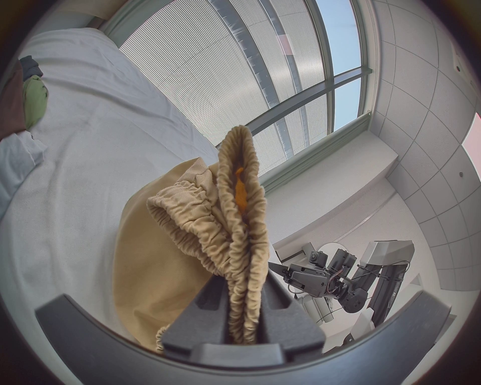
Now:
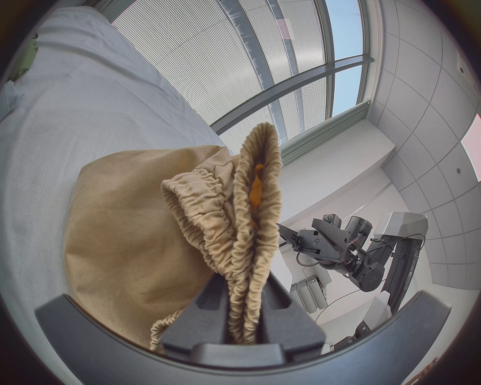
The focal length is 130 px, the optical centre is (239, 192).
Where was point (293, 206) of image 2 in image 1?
[299, 220]
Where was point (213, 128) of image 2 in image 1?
[220, 148]
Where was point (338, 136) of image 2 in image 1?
[341, 149]
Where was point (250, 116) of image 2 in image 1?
[255, 136]
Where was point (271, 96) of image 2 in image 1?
[278, 115]
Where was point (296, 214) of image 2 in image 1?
[301, 229]
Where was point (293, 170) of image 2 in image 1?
[298, 184]
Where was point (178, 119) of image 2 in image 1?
[188, 150]
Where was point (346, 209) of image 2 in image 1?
[352, 222]
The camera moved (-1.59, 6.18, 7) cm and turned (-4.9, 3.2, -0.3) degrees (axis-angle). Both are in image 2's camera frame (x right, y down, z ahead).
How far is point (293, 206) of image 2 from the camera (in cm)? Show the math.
In image 1: (299, 220)
Lens distortion: small
With the camera's turn undone = (299, 220) rotated by (4.9, -3.2, 0.3) degrees = (290, 208)
Parallax in x = 290 - 293 = -3 px, too small to triangulate
Depth ≈ 184.4 cm
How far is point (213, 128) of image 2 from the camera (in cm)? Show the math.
In image 1: (220, 148)
Lens distortion: too large to triangulate
Depth ≈ 126.7 cm
